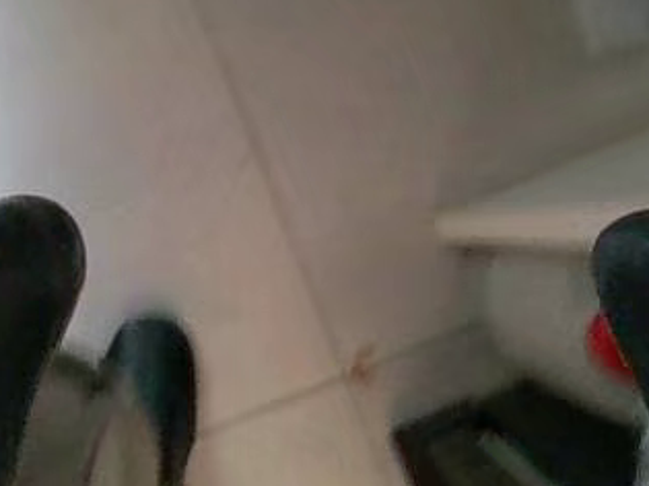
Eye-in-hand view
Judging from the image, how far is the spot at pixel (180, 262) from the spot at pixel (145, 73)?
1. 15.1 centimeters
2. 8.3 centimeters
1. 15.1 centimeters

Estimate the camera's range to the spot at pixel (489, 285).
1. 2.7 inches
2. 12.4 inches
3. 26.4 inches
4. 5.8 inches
3. 26.4 inches

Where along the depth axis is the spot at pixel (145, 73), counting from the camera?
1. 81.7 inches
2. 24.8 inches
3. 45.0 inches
2. 24.8 inches

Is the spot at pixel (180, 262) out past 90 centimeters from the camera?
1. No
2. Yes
1. No

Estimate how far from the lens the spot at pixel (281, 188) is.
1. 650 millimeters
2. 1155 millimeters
1. 650 millimeters

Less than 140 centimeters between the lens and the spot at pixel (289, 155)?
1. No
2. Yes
2. Yes

